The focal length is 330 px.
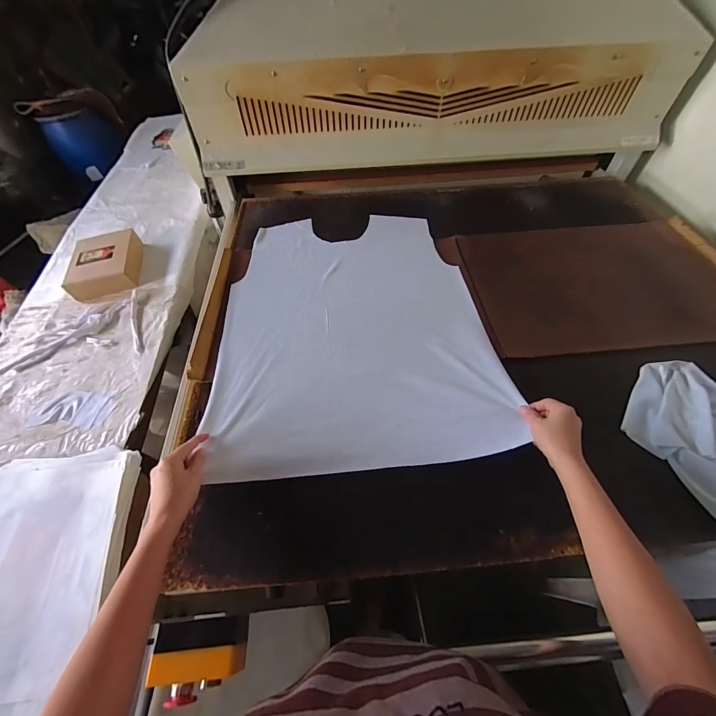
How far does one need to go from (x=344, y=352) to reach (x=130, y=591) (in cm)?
46.7

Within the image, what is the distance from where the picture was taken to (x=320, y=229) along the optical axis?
3.079 feet

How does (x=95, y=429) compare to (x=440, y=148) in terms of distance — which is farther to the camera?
(x=440, y=148)

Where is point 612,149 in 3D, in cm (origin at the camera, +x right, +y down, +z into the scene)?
(81.2, -66.4, 104.4)

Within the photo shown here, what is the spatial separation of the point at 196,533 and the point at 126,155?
85.39 inches

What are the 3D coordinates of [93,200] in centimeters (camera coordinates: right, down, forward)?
(-126.1, -75.2, 156.5)

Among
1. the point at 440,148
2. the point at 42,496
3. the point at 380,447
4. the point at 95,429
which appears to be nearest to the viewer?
the point at 380,447

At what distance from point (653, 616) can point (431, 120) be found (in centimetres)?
114.0

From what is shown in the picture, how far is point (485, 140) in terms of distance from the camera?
3.328 feet

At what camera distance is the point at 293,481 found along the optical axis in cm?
53.1

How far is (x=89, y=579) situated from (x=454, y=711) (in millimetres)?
622

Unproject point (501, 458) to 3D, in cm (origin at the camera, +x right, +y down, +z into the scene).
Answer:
(22.7, 15.8, 51.7)

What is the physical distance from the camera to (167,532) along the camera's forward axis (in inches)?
16.12

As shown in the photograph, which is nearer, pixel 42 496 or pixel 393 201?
pixel 42 496

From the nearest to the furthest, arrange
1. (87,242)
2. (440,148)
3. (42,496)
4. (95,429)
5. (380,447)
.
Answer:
(380,447) → (42,496) → (95,429) → (440,148) → (87,242)

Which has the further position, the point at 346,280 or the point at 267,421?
the point at 346,280

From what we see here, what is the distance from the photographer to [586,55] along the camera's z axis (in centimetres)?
85.9

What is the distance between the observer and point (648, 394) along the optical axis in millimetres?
593

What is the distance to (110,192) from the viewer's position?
1.611 meters

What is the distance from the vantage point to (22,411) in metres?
0.892

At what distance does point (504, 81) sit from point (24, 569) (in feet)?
4.963

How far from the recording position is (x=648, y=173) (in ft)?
3.704

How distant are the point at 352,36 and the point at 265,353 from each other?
86.1 cm
